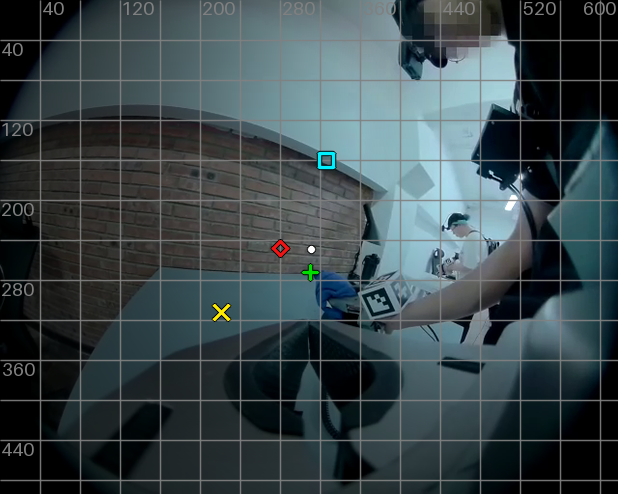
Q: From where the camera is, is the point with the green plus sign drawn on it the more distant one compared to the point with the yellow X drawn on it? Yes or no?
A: Yes.
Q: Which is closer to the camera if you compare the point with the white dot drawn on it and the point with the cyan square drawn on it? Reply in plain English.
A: Measured from the camera, the closer of the point with the white dot drawn on it and the point with the cyan square drawn on it is the point with the cyan square drawn on it.
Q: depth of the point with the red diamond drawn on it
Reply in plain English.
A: The camera is separated from the point with the red diamond drawn on it by 77.8 cm.
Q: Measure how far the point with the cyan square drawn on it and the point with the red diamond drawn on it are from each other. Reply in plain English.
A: The direct distance between the point with the cyan square drawn on it and the point with the red diamond drawn on it works out to 53.1 cm.
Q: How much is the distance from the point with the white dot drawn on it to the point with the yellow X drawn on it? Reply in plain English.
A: Going straight from the point with the white dot drawn on it to the point with the yellow X drawn on it covers 59.6 cm.
